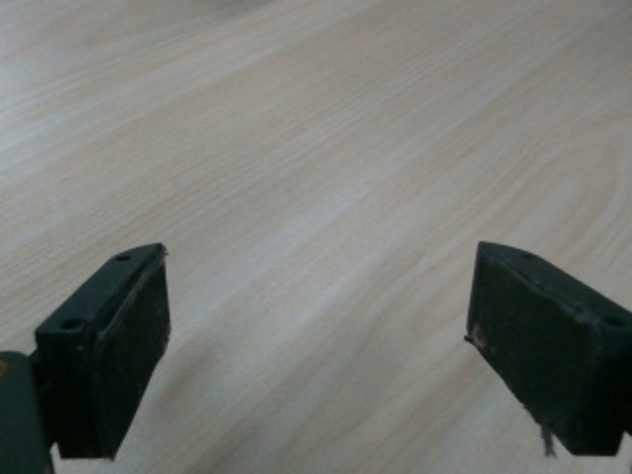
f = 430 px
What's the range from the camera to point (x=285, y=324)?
12.6 centimeters
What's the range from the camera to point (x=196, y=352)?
11.8 centimeters
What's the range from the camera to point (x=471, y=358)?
13.0 centimeters
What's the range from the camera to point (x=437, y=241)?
15.0 centimeters
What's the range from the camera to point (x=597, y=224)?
16.6 centimeters
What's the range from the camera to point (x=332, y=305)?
13.2 centimeters
